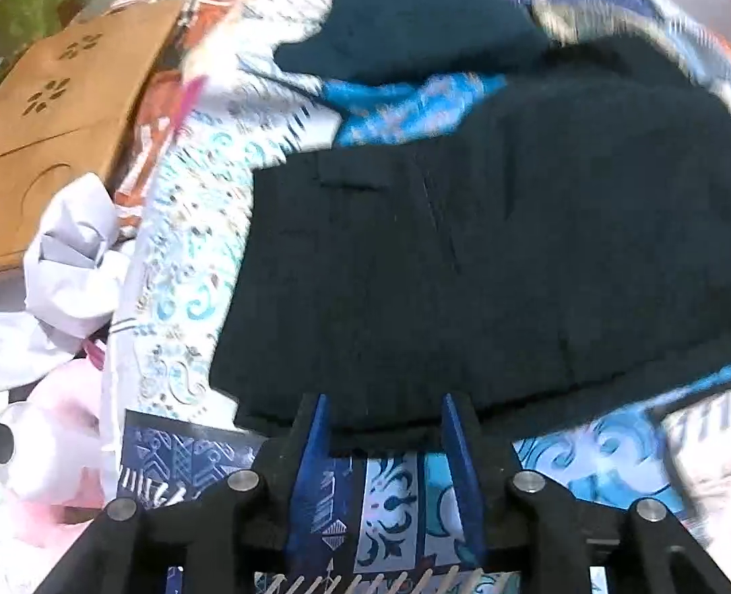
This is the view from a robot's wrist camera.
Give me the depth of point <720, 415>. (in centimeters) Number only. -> 10.8
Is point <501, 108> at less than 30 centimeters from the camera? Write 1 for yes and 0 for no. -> 1
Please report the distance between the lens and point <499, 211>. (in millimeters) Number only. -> 191
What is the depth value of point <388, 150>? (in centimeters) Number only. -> 25.2
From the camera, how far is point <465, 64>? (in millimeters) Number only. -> 319
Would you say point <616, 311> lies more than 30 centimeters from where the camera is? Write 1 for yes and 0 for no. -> 0
